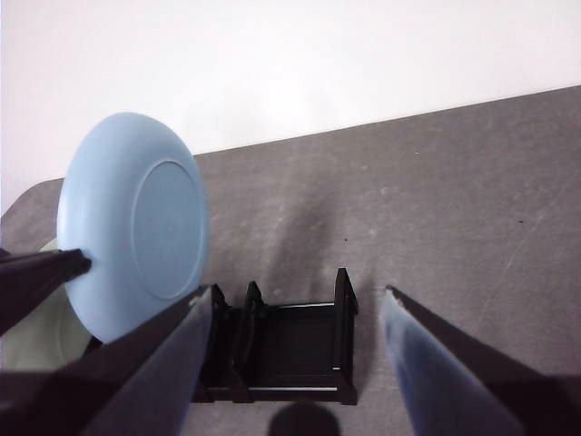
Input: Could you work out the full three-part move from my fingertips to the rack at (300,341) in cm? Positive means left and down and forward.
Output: -0.5, 24.3, 28.7
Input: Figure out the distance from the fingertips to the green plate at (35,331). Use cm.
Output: 38.1
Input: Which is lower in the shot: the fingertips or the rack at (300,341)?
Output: the rack at (300,341)
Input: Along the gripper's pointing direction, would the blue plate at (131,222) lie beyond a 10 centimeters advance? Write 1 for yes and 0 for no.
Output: 1
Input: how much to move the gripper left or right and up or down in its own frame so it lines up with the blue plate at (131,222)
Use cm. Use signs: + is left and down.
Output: 12.3, 4.2
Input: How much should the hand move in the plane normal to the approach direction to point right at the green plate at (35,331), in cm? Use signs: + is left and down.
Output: 25.6, 17.8
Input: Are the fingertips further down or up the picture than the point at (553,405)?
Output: up
